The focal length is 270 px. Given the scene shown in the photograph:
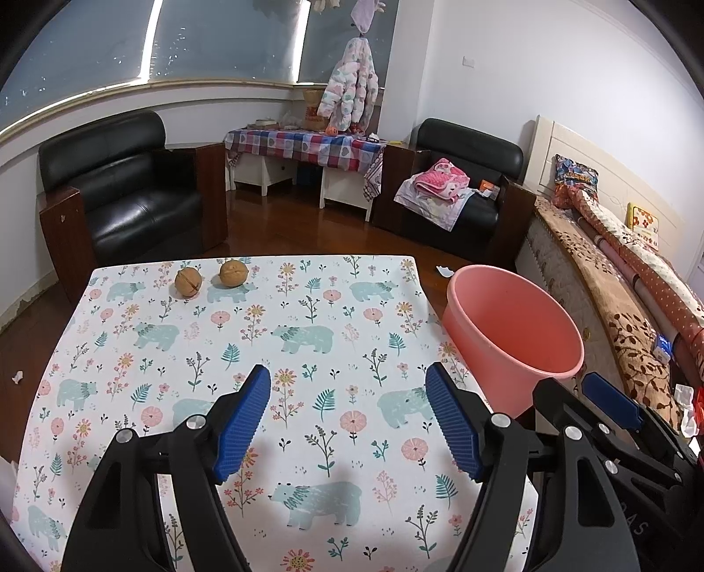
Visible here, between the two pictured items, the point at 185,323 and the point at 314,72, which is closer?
the point at 185,323

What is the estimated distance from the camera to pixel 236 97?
154.9 cm

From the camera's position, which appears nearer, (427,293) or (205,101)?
(427,293)

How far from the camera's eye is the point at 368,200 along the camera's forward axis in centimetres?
159.2

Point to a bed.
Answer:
(622, 285)

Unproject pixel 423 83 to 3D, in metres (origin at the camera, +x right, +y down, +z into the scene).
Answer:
(0.568, -1.646, 1.537)

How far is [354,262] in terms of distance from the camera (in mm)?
389

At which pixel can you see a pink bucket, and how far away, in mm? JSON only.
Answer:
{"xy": [511, 335], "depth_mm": 416}

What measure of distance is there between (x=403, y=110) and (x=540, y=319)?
1989 millimetres

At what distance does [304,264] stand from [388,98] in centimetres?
202.2

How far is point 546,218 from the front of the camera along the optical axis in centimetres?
102.5

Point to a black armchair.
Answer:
[123, 194]

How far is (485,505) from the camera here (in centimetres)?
4.1

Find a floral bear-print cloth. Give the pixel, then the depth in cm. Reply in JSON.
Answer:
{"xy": [247, 343], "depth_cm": 26.2}

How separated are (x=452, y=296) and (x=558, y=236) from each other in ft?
3.043

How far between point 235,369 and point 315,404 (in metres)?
0.083

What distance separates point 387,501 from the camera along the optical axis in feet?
0.522

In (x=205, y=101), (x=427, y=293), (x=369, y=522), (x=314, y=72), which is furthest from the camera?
(x=314, y=72)

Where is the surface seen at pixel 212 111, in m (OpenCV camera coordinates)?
(-1.009, -1.373, 1.452)

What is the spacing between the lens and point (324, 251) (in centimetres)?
139.8

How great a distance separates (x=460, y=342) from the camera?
285mm
